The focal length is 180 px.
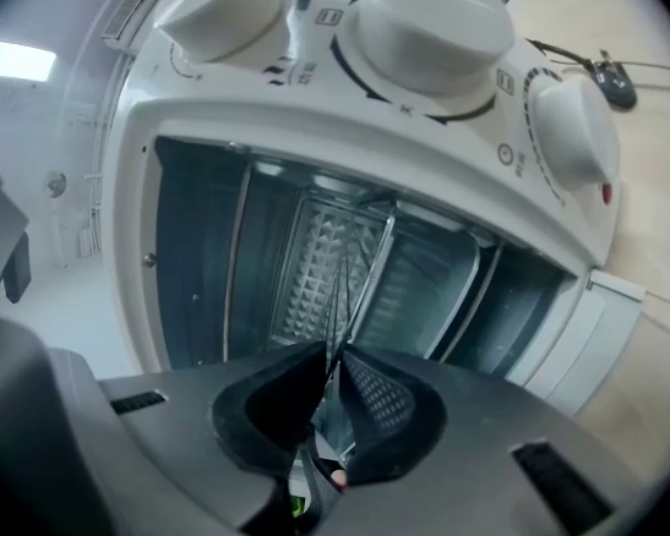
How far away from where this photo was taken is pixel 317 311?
0.340m

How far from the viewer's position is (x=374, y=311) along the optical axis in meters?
0.308

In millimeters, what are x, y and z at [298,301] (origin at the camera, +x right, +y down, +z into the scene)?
(-67, 63, 336)

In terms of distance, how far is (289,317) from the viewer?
0.347 m

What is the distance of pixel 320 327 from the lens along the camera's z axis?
1.147ft

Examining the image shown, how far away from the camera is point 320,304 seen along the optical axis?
0.335 meters

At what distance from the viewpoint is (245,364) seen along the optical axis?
72 mm

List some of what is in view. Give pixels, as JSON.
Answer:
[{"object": "wire rack", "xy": [357, 291]}]

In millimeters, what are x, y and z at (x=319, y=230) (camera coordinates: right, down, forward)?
(-26, -61, 296)

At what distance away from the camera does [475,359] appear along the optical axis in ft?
0.413

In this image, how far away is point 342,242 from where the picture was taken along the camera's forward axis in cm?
30.0
